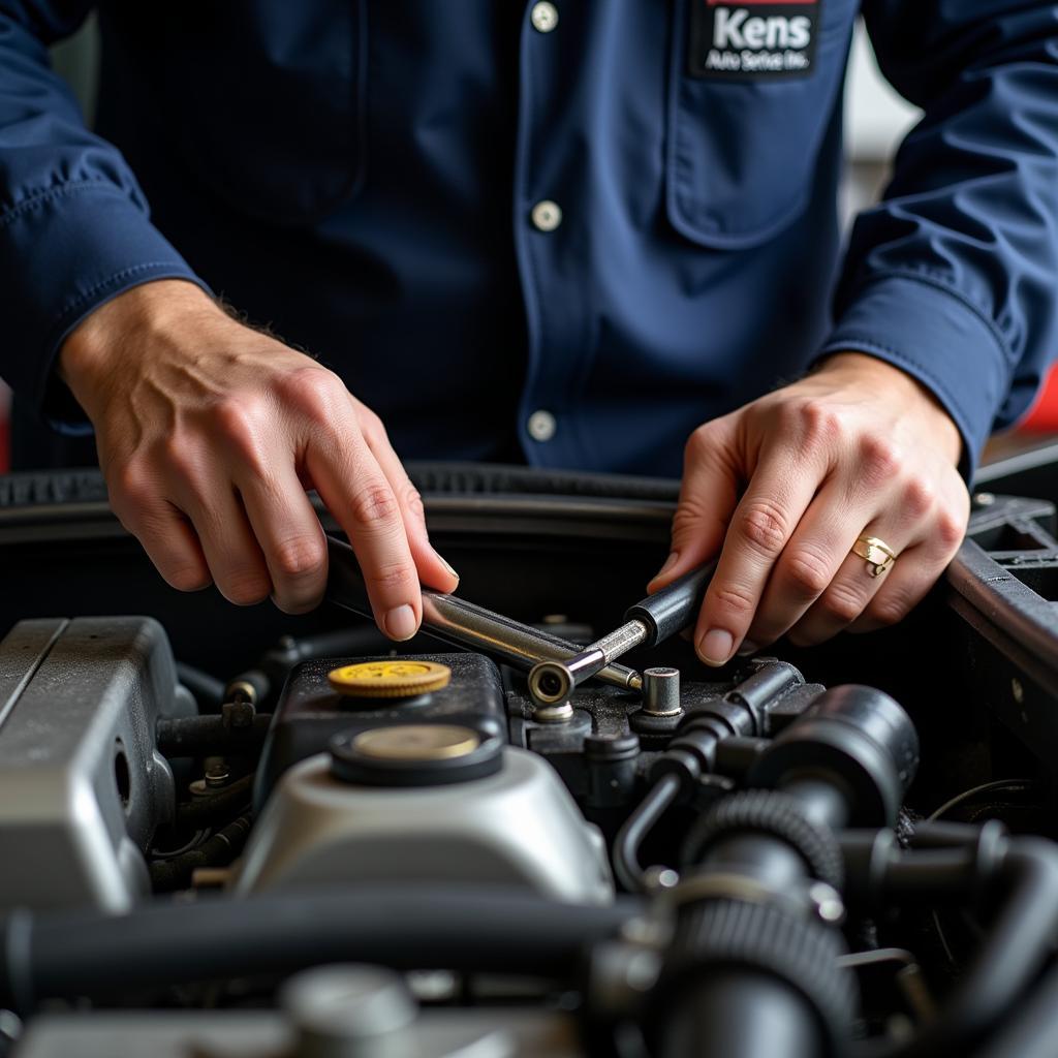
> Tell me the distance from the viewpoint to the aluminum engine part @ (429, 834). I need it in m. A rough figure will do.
It's roughly 0.61 m from the lens.
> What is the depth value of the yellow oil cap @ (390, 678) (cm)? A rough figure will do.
That's 72 cm.
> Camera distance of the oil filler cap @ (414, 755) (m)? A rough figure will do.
0.63 m from the camera.
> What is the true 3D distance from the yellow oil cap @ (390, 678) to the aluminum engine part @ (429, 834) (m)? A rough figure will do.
Close to 0.12 m.
